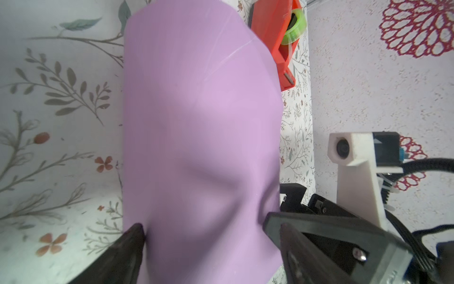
Give the lateral move that would center the gripper on the lilac paper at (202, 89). Measure in cm.
Left: 0.5 centimeters
How much do I need to move up or down, in my own frame, to center the gripper on the lilac paper? Measure in cm.
Up: 7.2 centimeters
How much reach is still needed along the approach axis to get level with the lilac paper? Measure in cm.
2.6 centimeters
